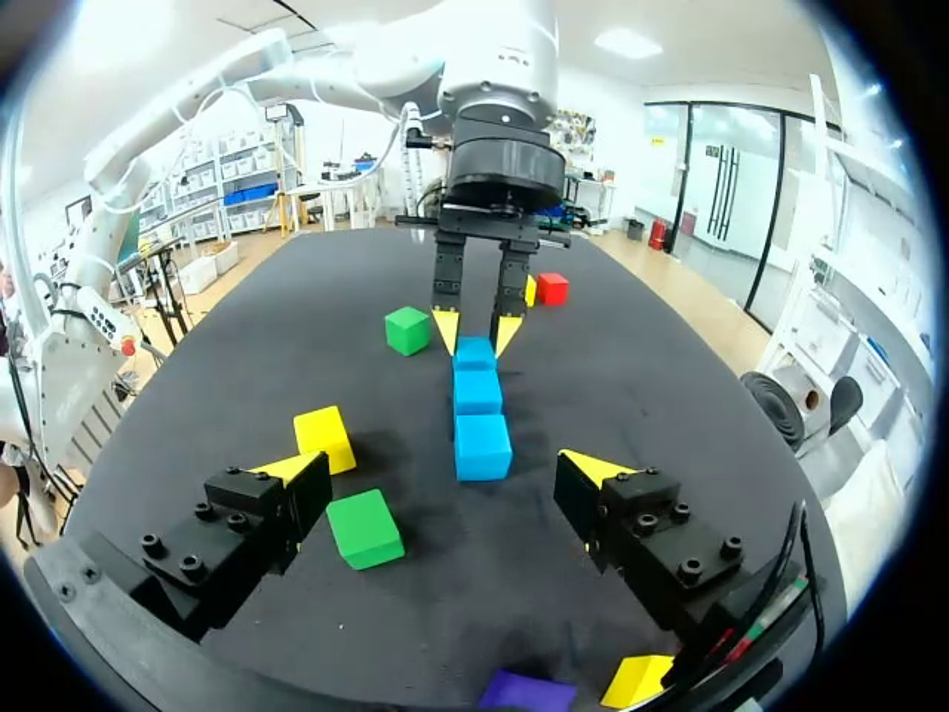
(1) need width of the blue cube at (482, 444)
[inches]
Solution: 1.2 inches
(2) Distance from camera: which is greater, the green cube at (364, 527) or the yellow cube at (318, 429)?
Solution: The yellow cube
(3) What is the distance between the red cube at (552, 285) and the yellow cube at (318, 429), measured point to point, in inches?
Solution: 11.9 inches
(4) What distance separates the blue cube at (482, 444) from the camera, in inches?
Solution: 6.6 inches
